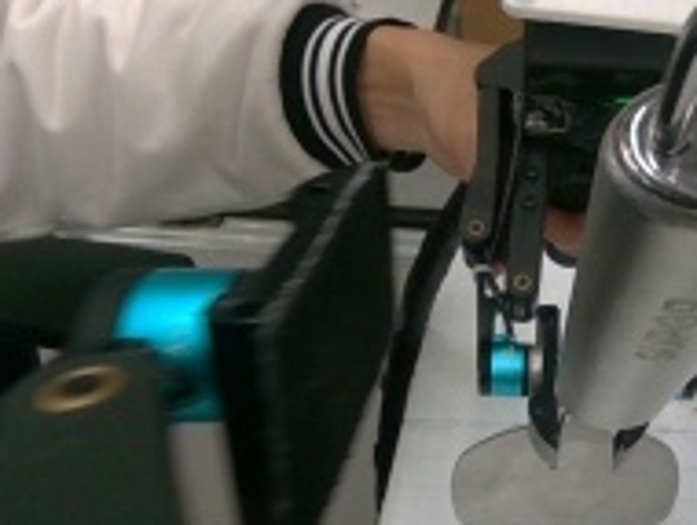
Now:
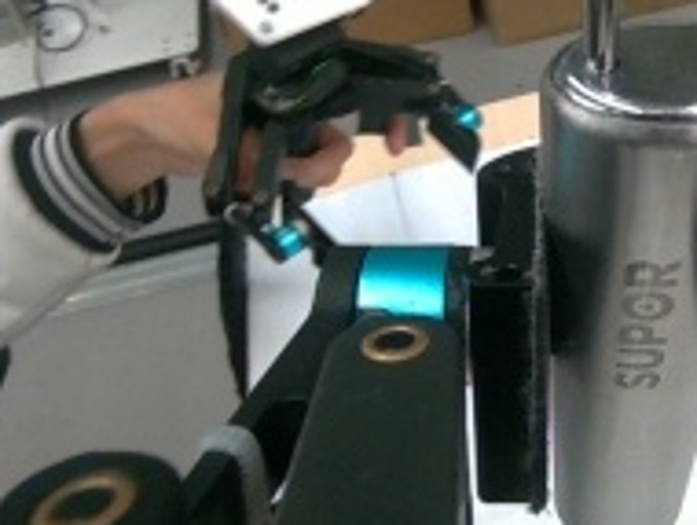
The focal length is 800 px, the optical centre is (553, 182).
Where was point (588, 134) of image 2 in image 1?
moved
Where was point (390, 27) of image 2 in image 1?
hidden
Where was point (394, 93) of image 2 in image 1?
hidden
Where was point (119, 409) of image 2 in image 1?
hidden
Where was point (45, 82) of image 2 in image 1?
hidden
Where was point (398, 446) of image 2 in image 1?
on the gripper
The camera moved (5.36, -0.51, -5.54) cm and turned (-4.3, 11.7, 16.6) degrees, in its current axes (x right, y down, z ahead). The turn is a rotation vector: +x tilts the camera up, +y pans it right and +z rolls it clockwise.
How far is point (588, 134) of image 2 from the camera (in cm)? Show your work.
Same point in image 1: it moved, so can't triangulate
Depth ≈ 8.1 cm
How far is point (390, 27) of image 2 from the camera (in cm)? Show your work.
Same point in image 1: hidden, so can't triangulate
Depth ≈ 210.6 cm
